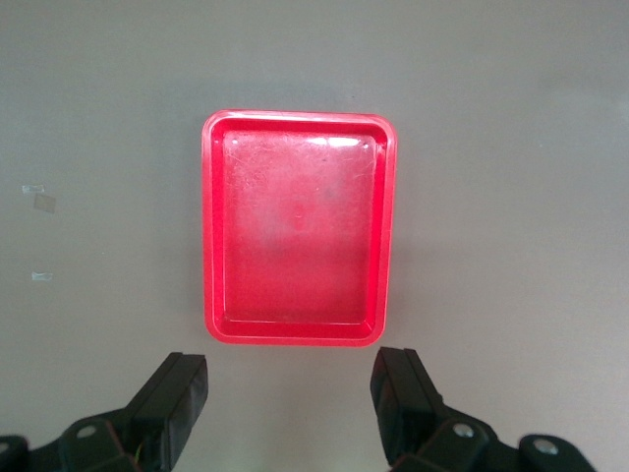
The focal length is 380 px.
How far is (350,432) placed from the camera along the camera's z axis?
0.62m

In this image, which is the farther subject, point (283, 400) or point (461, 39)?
point (283, 400)

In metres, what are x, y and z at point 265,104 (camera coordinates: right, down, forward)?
(-0.072, -0.186, 0.533)

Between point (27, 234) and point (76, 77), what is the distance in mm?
242

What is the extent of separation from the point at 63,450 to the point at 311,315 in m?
0.49

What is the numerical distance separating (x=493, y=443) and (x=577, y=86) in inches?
23.28

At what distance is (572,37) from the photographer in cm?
52.1

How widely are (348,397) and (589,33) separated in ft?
2.08

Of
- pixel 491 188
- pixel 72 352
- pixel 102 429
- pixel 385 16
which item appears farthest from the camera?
pixel 72 352

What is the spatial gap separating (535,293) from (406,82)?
37.4 centimetres

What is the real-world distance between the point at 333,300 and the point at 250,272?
13.3cm

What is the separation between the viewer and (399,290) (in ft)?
1.91

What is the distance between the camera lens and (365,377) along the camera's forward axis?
0.60 m

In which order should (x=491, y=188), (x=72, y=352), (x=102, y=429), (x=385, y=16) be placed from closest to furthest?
1. (x=102, y=429)
2. (x=385, y=16)
3. (x=491, y=188)
4. (x=72, y=352)

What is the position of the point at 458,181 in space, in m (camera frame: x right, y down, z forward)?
(0.206, -0.082, 0.553)

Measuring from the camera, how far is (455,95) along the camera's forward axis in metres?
0.53

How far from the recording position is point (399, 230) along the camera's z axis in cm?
56.5

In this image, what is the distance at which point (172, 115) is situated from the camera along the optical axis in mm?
534

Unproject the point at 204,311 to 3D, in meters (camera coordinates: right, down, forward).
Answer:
(-0.163, 0.107, 0.554)

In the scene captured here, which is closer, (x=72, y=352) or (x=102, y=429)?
(x=102, y=429)

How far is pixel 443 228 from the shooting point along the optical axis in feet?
1.85

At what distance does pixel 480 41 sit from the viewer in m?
0.52
